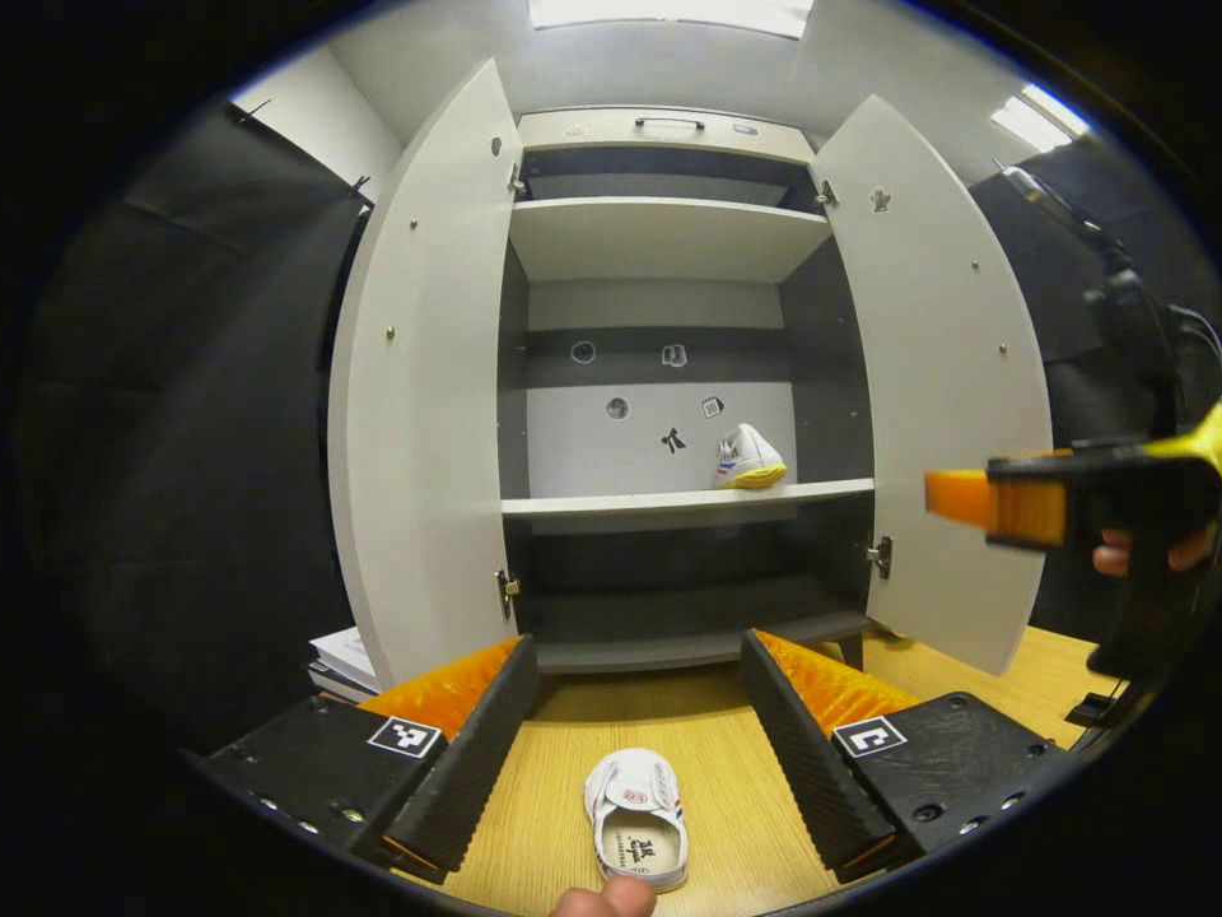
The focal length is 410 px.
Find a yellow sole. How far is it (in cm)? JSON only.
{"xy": [759, 479], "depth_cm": 41.7}
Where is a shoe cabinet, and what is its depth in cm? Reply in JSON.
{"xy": [654, 382], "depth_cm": 69.1}
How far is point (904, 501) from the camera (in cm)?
38.2
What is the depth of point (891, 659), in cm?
46.5
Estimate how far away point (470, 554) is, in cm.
30.5
